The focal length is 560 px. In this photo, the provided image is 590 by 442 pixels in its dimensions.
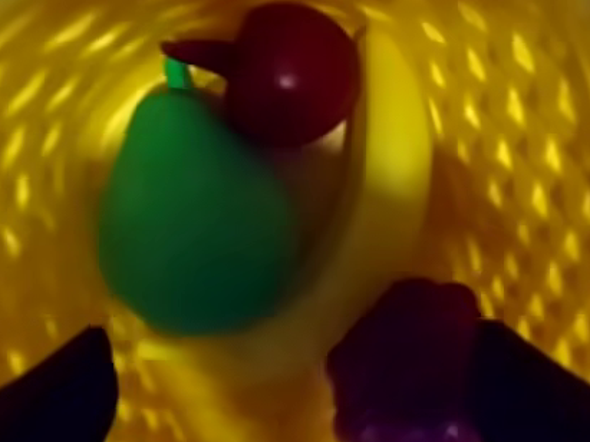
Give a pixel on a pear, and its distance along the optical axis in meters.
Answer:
[191,214], 0.158 meters

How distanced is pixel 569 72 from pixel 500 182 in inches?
2.14

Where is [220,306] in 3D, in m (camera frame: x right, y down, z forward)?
(-0.022, 0.026, 0.166)

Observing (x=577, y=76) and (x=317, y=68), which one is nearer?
(x=577, y=76)

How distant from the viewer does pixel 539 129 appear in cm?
14.5

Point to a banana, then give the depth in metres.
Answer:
[389,194], 0.181 metres

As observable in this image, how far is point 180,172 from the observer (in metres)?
0.160

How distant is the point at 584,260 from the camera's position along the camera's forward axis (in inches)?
5.86

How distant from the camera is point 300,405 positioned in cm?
21.1

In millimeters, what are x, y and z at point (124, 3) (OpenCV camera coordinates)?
(-45, -57, 133)

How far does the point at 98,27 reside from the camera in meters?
0.137

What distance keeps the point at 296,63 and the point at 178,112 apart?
3.9 cm

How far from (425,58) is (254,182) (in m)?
0.067

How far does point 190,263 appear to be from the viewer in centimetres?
15.9

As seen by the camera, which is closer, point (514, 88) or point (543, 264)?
point (514, 88)

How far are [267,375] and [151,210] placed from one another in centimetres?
7.7

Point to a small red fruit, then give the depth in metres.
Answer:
[289,72], 0.157 metres

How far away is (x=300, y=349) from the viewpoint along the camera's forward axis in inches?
7.58

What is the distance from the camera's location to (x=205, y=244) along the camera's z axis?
0.159 meters

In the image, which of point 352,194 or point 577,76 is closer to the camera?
point 577,76
